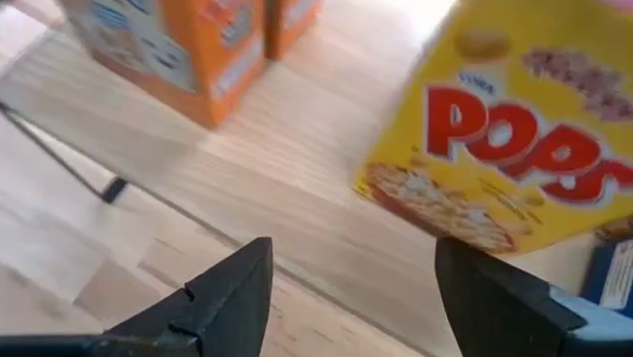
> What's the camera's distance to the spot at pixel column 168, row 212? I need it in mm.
314 mm
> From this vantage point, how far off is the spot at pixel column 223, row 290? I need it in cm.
7.3 cm
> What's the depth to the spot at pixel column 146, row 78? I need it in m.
0.171 m
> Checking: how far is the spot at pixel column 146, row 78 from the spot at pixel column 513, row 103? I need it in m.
0.147 m
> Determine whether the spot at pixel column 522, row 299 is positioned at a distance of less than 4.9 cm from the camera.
no
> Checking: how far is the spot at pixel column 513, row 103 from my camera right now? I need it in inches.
3.6 in
